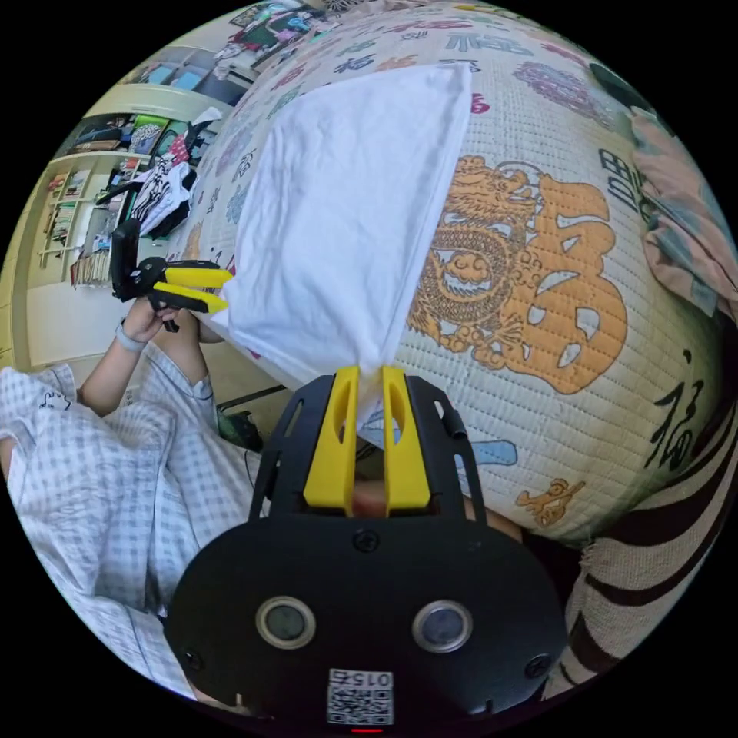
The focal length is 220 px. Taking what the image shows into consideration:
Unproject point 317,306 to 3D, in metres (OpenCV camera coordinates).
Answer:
(-0.045, -0.059, 0.177)

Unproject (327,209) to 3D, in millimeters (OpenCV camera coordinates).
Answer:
(-39, -151, 162)

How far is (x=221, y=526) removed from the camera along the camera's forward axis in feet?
0.589

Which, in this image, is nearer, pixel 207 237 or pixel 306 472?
pixel 306 472

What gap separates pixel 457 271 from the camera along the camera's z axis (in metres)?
0.128

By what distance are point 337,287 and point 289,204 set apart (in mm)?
131

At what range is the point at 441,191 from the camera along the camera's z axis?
116mm

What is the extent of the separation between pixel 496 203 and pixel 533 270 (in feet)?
0.175

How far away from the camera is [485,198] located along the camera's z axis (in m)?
0.107

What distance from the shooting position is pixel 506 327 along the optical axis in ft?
0.396

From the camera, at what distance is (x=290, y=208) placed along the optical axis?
7.18 inches

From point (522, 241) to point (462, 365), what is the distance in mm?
94

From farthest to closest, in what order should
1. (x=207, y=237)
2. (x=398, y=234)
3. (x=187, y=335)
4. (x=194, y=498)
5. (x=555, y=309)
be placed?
1. (x=187, y=335)
2. (x=207, y=237)
3. (x=194, y=498)
4. (x=398, y=234)
5. (x=555, y=309)

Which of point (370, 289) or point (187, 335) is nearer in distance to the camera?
point (370, 289)

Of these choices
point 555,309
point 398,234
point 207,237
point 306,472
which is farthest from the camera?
point 207,237

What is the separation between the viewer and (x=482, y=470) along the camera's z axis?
0.441ft

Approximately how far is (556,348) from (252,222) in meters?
0.342

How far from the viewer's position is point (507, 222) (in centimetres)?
10.5

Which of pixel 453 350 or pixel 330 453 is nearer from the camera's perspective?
pixel 330 453

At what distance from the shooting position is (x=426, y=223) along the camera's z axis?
0.417 ft

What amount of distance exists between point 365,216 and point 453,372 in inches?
5.52

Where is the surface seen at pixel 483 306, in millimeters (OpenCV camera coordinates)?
(73, -45, 126)

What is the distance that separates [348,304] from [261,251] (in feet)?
0.474
